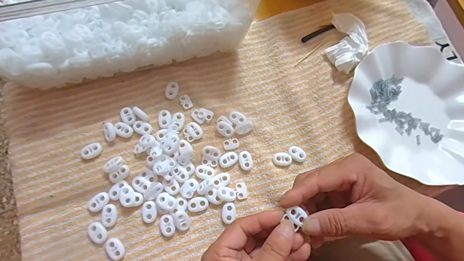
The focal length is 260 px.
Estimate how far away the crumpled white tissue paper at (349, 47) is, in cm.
35.1
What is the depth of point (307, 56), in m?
0.353
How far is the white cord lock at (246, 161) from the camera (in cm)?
30.1
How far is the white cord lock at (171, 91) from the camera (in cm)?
31.9
